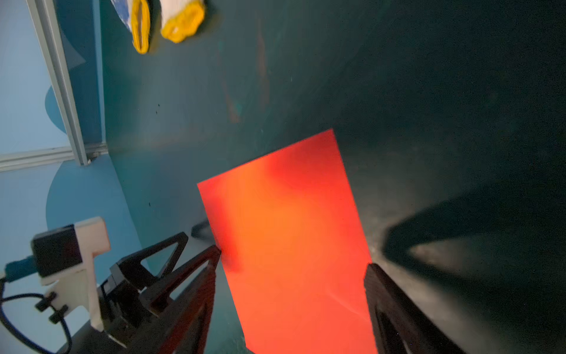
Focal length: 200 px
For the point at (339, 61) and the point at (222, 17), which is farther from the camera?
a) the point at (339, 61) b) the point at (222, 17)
b)
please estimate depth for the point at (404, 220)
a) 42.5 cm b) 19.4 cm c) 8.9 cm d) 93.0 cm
c)
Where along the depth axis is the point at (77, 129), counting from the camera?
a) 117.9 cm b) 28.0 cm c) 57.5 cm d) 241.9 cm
c)
